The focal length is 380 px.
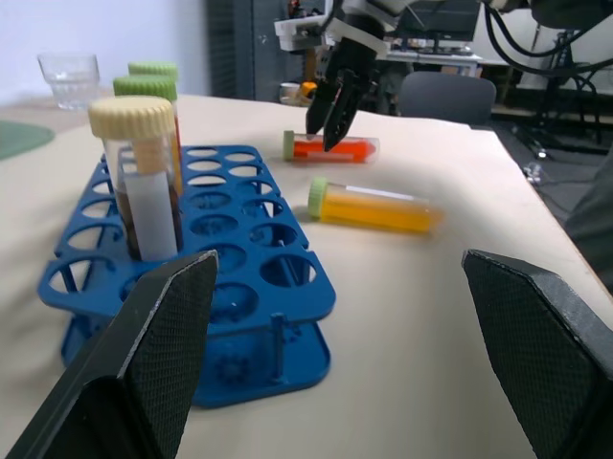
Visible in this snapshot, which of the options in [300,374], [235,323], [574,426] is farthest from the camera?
[300,374]

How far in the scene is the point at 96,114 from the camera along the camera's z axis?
0.534ft

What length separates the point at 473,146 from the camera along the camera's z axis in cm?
57.7

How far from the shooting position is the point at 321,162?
471mm

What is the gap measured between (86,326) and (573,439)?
22.9 cm

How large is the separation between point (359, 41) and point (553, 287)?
0.390 metres

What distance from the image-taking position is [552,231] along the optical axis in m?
0.349

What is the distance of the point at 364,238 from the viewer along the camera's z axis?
318 millimetres

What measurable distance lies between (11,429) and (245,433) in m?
0.102

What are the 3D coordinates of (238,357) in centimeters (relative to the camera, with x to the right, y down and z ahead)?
(-3.7, 6.7, 20.1)

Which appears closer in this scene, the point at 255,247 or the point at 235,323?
the point at 235,323

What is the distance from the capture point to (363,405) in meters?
0.181

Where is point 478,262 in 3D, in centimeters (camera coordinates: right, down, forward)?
(4.3, 0.8, 9.4)

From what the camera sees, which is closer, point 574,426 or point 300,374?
point 574,426

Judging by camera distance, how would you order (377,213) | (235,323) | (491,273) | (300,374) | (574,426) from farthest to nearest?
(377,213)
(300,374)
(235,323)
(491,273)
(574,426)

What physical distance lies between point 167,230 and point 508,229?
0.300 meters

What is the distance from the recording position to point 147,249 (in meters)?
0.197

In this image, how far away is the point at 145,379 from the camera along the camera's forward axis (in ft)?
0.200

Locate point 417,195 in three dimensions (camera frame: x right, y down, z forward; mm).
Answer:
(116, -38, 399)

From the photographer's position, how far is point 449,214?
1.203 feet

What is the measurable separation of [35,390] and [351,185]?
0.321 meters

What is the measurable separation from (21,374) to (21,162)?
0.353m

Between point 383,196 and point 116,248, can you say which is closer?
point 116,248
